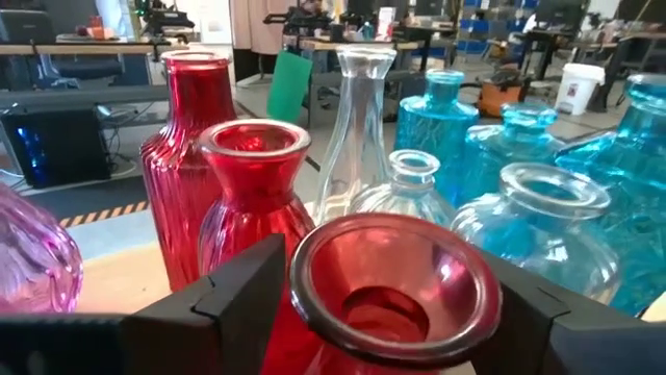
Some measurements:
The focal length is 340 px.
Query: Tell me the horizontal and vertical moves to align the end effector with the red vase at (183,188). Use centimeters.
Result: 7.7 left / 0.6 up
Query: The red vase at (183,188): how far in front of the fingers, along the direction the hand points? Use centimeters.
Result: 4.3
